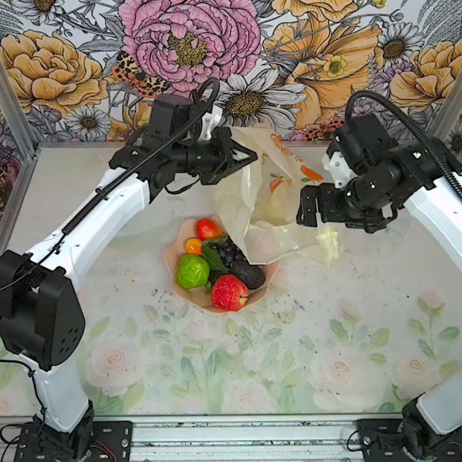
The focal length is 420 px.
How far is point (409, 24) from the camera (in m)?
1.008
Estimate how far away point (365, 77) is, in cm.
112.1
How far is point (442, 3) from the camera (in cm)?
97.0
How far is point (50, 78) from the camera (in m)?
1.121
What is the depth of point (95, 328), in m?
0.893
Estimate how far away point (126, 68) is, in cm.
109.3
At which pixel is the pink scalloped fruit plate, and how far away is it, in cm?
(176, 248), 96.7 cm
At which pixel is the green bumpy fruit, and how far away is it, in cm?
(193, 271), 87.9 cm
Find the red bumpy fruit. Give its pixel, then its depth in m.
(228, 293), 0.835 m
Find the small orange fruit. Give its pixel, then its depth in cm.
(193, 247), 94.7 cm
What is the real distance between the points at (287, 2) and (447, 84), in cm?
51.3
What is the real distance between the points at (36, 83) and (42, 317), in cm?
82.9
